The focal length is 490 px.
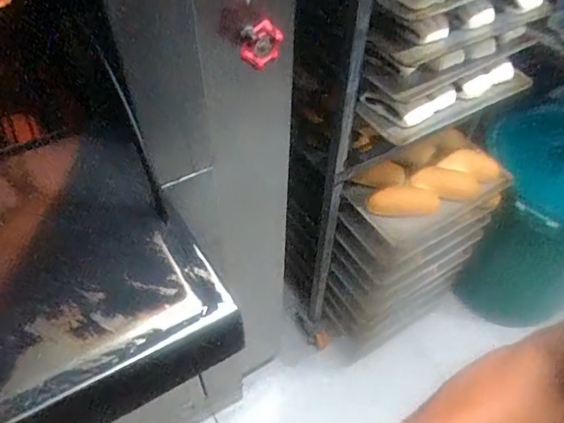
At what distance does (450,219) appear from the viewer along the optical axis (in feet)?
3.211

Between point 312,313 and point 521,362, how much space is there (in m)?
0.936

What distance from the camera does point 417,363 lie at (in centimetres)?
138.7

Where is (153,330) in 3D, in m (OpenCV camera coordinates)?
(-0.102, 0.095, 0.388)

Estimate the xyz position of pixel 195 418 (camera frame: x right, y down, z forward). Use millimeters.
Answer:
(-219, 527, 1236)

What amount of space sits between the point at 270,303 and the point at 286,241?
0.795 feet

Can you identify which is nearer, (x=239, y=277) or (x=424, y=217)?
(x=424, y=217)

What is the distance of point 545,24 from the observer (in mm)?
835

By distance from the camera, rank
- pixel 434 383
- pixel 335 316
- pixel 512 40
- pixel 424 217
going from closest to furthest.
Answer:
pixel 512 40 → pixel 424 217 → pixel 335 316 → pixel 434 383

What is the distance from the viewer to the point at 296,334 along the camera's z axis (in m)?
1.337

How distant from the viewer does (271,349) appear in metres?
1.326

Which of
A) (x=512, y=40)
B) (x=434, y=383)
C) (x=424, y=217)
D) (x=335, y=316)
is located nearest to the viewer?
(x=512, y=40)

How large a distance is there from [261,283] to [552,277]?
0.766 m

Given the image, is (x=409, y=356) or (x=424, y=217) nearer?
(x=424, y=217)

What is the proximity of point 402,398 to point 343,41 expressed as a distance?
1.059m

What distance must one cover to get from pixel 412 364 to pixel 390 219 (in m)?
0.631

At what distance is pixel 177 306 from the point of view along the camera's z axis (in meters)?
0.406

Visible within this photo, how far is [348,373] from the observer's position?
4.503 ft

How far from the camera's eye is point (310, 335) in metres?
1.342

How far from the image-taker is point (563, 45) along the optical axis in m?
0.903

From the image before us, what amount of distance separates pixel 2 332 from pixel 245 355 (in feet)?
3.193

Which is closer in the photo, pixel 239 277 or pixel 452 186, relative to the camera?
pixel 452 186

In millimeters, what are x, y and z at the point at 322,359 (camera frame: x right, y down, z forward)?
(114, 413, 1360)
